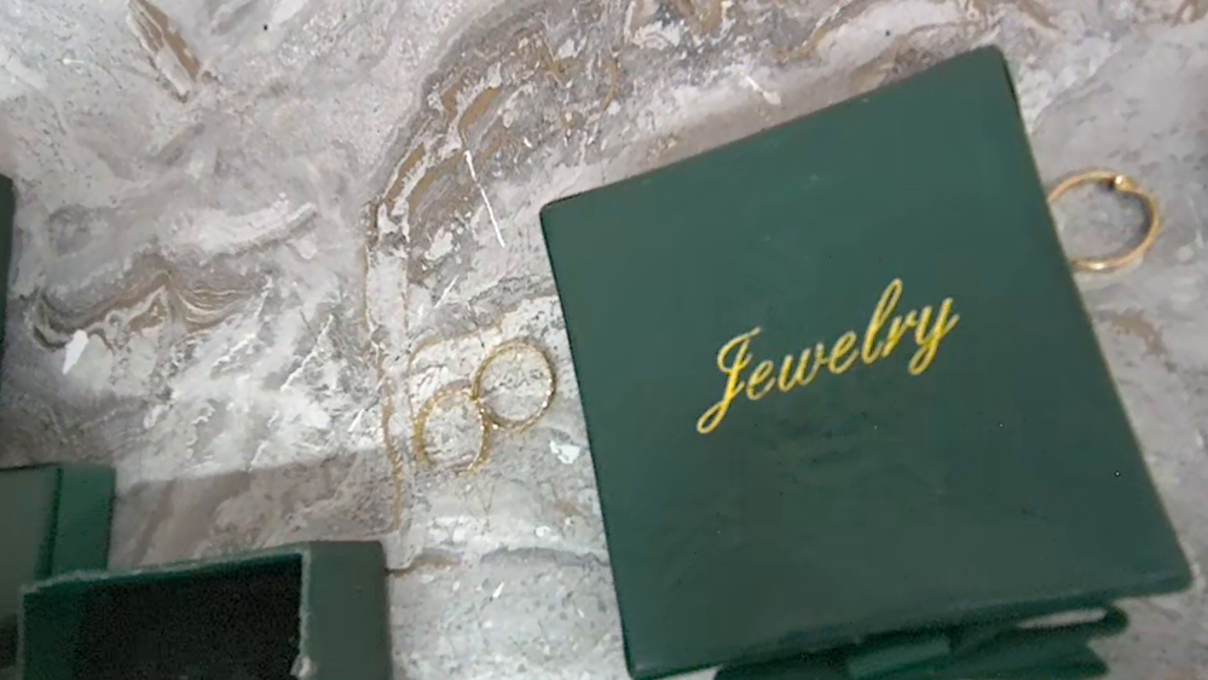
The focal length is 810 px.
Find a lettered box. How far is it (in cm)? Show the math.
Pixel: (853, 378)
Edges: (603, 519), (1096, 341)
Apparent span = √((1096 − 603)² + (519 − 341)²) = 524 px
Physical span ≈ 8.4 cm
Distance = focal length × physical span / apparent span = 810 × 8.4 / 524 = 13.0 cm
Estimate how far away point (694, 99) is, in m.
0.194
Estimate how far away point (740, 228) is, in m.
0.149
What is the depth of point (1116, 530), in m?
0.121
